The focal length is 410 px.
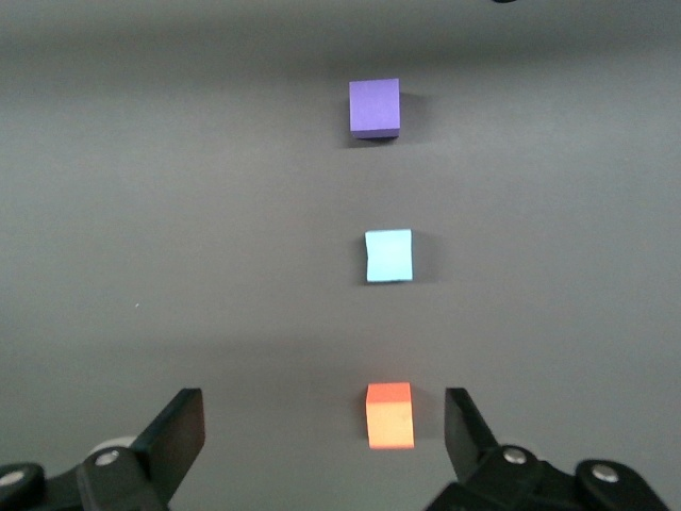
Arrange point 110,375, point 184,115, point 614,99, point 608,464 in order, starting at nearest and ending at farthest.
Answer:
point 608,464 < point 614,99 < point 184,115 < point 110,375

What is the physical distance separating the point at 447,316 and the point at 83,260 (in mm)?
564

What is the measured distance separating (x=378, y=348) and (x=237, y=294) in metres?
0.224

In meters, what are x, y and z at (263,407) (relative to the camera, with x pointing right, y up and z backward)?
(-0.124, -0.232, -0.635)

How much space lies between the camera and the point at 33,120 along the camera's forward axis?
62.3 centimetres

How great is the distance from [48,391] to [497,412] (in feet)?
2.357

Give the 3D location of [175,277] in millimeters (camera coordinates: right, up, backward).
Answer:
(-256, -31, -626)

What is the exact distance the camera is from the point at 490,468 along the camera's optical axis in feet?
0.337

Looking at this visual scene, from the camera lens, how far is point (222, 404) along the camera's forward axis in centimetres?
64.2

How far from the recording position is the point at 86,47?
0.599 meters

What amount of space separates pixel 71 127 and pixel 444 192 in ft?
1.844

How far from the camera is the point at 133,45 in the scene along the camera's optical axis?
591 millimetres

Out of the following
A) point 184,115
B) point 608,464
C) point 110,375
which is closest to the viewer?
point 608,464

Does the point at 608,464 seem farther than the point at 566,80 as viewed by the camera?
No

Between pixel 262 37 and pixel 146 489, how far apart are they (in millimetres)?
599

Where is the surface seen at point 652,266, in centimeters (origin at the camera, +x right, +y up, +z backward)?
(41.4, -1.3, -54.5)

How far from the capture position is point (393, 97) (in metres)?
0.505

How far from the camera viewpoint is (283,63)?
570 millimetres

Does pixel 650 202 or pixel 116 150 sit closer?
pixel 650 202

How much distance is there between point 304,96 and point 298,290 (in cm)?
27.5

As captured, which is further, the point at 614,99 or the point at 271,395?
the point at 271,395

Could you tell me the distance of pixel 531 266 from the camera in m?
0.564

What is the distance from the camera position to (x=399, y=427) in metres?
0.551
